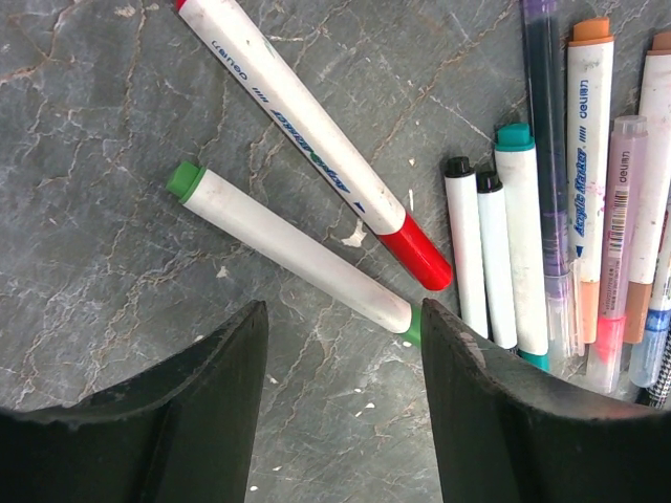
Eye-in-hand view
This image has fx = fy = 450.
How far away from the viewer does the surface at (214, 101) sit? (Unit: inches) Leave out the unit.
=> 5.2
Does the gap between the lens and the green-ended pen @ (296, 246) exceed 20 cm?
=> No.
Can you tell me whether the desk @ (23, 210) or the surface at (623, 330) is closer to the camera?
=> desk @ (23, 210)
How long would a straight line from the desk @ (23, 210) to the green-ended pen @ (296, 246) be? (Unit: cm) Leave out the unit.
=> 7.9
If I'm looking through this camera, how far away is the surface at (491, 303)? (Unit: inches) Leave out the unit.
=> 6.8
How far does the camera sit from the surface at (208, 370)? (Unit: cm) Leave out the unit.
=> 8.9
